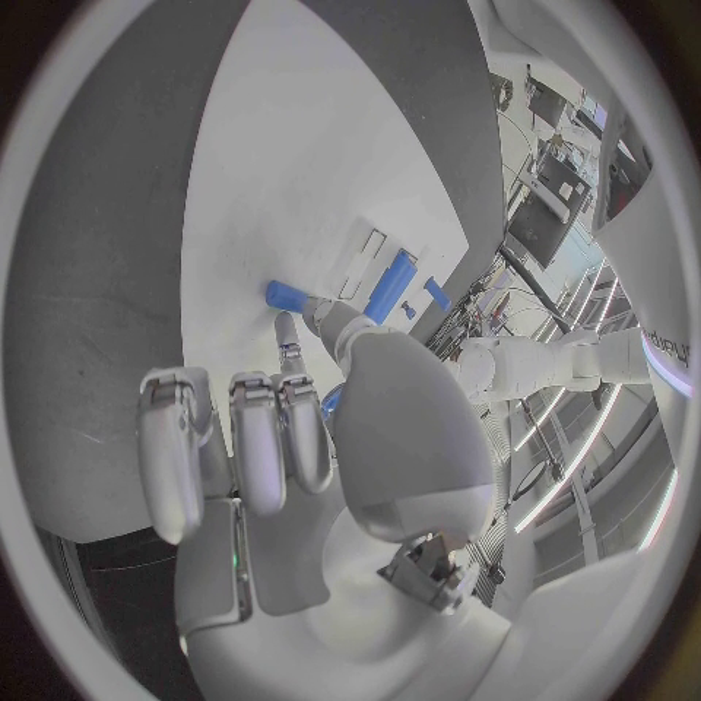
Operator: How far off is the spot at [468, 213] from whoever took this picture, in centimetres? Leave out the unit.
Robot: 23.3
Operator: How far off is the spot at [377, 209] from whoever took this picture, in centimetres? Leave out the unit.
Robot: 13.6
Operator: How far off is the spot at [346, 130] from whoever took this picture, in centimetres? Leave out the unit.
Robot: 8.5
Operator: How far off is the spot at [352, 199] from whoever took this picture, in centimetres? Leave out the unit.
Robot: 11.9
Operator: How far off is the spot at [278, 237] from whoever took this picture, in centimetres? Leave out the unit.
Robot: 10.8
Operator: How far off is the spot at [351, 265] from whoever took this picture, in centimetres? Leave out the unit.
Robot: 16.0
